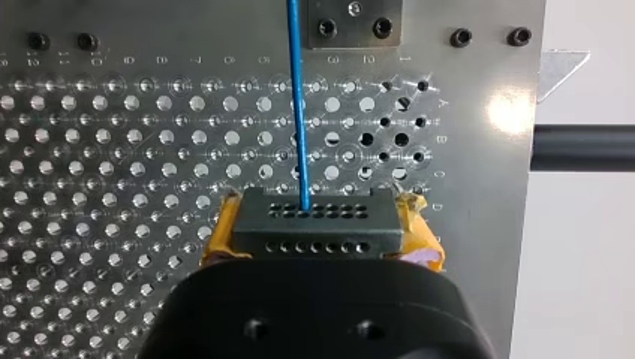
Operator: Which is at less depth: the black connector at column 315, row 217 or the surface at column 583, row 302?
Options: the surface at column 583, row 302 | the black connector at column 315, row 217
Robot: the black connector at column 315, row 217
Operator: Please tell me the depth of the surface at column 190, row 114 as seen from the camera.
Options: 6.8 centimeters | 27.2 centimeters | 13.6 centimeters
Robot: 27.2 centimeters
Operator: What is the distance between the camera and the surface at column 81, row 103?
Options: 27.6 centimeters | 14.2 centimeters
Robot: 27.6 centimeters
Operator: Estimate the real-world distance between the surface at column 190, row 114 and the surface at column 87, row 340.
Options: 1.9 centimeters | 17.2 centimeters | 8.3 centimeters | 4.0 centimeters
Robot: 17.2 centimeters
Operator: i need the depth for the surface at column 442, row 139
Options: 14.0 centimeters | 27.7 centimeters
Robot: 27.7 centimeters
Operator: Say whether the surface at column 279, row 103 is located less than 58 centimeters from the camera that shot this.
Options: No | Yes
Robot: Yes
